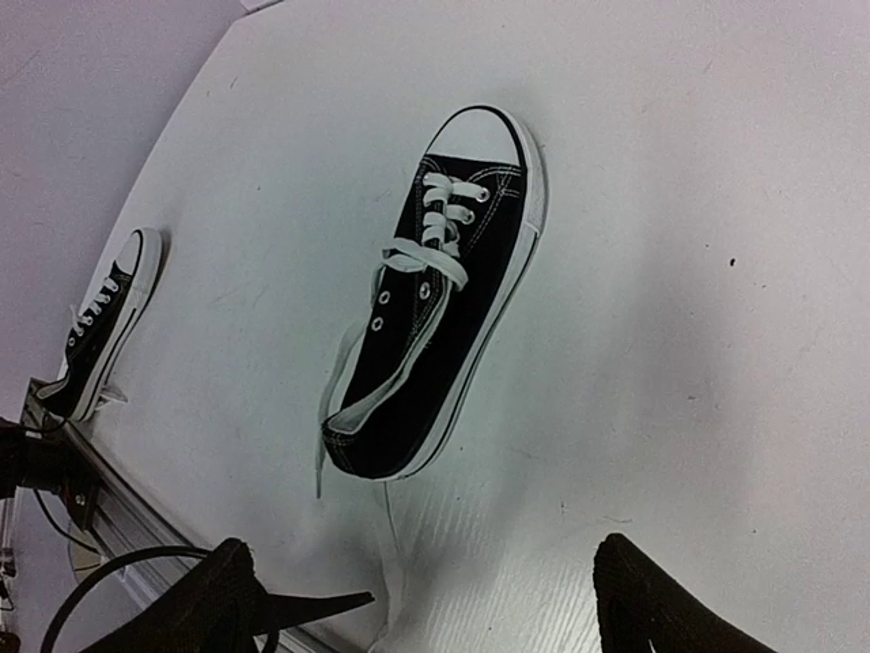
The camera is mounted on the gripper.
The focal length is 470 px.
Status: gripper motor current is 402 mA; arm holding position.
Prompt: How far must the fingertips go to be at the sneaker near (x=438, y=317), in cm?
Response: Approximately 16.3cm.

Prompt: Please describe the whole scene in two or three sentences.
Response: A black and white lace-up shoe rests near the centre of a pale, lightly marked surface, with its laces partly loose. A similar shoe appears at the left, near a metallic rail and some dark equipment with cables. Two dark gripper tips extend into view from the bottom edge.

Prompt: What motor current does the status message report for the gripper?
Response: The reported gripper motor current is 402 mA.

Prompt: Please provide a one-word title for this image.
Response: Sneakers

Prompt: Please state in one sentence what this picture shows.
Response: The picture shows a black canvas sneaker with white laces and a white toe cap lying on a pale surface, with a similar shoe visible at the left and dark gripper tips at the bottom edge.

